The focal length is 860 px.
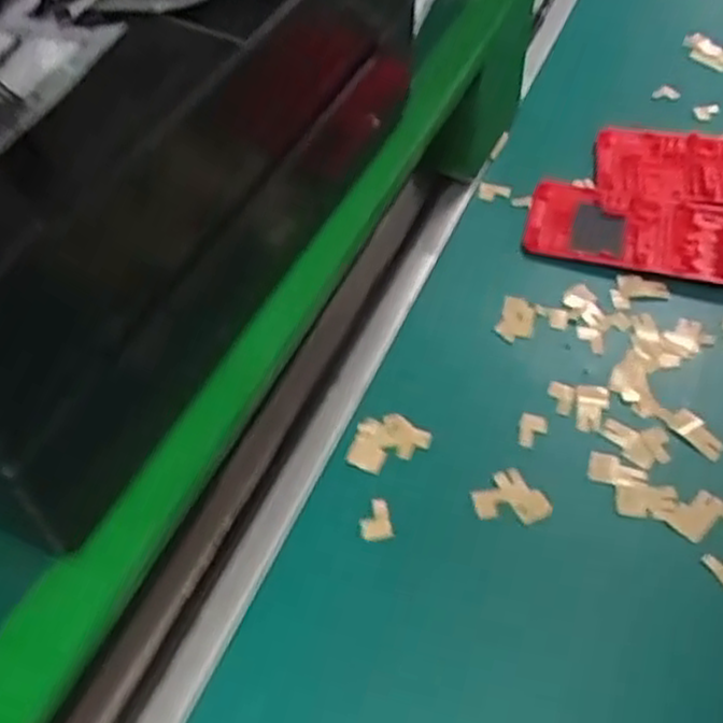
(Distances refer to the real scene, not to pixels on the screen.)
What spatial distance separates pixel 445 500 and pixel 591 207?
0.202 metres

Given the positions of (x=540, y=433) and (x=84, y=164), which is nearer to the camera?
(x=84, y=164)

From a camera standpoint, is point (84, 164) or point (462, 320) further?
point (462, 320)

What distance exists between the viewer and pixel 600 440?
41.4cm

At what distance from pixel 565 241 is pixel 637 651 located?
0.732 feet

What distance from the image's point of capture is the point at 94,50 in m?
0.275

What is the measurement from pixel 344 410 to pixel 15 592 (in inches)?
7.49

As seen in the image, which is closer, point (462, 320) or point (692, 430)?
point (692, 430)

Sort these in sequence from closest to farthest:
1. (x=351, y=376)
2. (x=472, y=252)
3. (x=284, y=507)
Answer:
(x=284, y=507) < (x=351, y=376) < (x=472, y=252)

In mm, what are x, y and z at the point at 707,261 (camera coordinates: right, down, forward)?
(193, -56, 471)

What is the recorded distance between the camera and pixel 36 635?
25.8 centimetres

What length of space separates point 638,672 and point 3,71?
362 millimetres

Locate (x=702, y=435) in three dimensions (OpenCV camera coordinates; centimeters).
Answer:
(16.6, 3.6, 41.2)

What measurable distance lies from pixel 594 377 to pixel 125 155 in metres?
0.262

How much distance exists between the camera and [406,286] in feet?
1.527

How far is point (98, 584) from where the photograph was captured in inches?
10.72

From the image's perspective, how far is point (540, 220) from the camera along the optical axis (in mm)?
493

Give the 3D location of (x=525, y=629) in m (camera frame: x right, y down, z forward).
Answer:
(0.078, 0.128, 0.408)

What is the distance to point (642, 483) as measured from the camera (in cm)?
40.0

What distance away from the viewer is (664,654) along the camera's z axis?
392mm

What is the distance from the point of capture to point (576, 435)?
0.416 m

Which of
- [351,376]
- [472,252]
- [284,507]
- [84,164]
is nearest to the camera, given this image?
[84,164]
